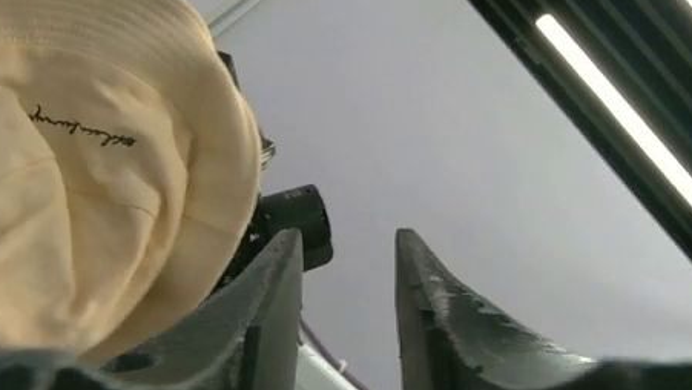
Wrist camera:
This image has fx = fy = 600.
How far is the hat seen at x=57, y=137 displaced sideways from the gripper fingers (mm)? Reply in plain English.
About 160 mm left.
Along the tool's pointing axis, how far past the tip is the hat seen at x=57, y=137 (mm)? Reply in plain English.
About 139 mm, forward only.
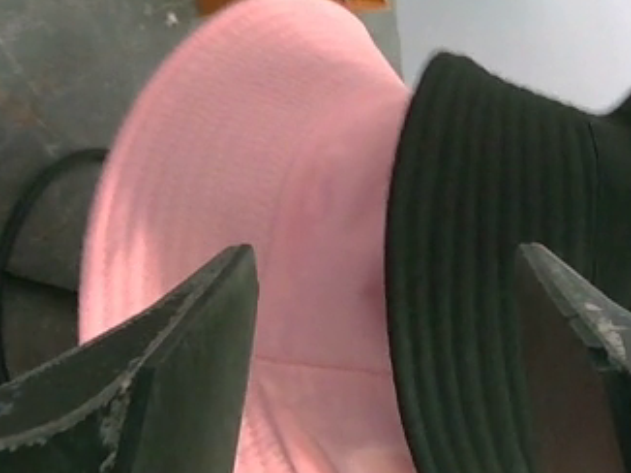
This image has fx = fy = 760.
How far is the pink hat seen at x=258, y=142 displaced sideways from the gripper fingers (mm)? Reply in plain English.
About 44 mm left.
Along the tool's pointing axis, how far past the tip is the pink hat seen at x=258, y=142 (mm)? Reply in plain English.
About 92 mm, forward only.
